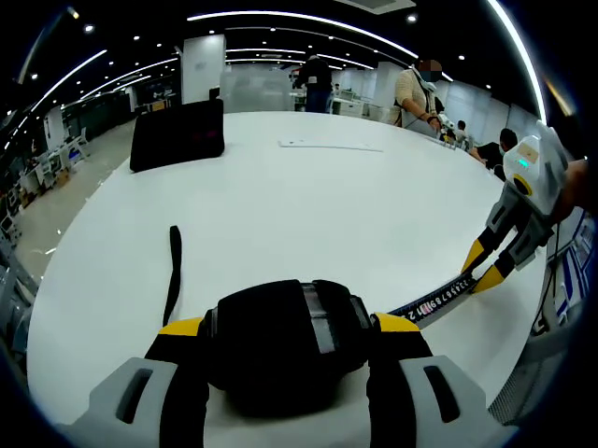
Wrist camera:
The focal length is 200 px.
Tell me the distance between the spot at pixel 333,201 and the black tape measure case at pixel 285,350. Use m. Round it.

0.25 metres

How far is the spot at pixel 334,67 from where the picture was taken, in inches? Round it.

192 inches

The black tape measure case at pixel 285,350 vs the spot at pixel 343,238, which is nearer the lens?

The black tape measure case at pixel 285,350

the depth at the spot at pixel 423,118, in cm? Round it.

101 centimetres

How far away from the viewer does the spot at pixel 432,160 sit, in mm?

599 millimetres

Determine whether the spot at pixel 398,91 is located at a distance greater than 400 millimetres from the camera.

Yes

